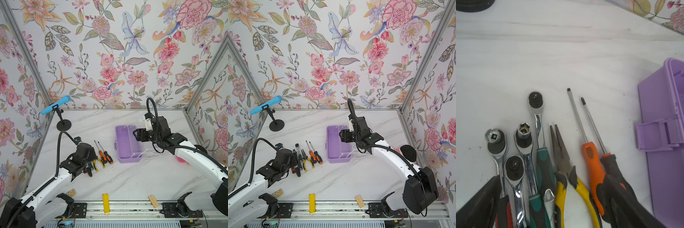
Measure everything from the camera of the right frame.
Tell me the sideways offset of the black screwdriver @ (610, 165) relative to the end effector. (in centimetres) right: 9.1 cm
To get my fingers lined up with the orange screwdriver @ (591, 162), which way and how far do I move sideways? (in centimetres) right: 5.9 cm
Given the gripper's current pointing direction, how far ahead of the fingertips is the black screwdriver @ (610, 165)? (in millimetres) 78 mm
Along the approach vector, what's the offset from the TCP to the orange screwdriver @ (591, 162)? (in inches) 3.1 in
